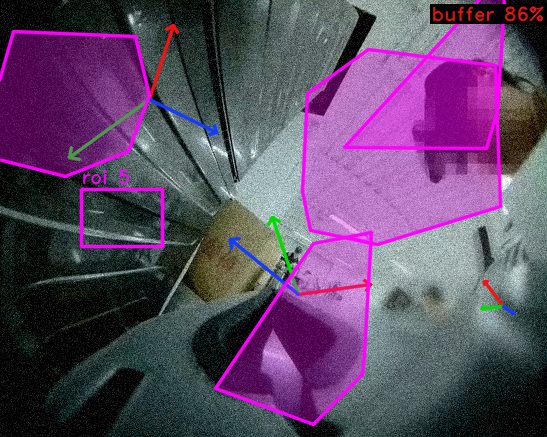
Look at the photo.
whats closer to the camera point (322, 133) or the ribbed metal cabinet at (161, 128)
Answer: The ribbed metal cabinet at (161, 128)
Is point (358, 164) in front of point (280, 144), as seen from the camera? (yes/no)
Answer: No
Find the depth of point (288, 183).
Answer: 1.88 meters
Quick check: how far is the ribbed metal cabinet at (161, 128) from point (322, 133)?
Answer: 1.88 meters
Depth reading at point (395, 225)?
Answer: 2.39 meters
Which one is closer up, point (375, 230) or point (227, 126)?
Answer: Point (227, 126)
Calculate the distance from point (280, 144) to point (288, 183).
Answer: 0.53 meters
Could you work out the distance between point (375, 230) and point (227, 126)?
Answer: 3.78 meters
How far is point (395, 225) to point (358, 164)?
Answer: 1.71 meters
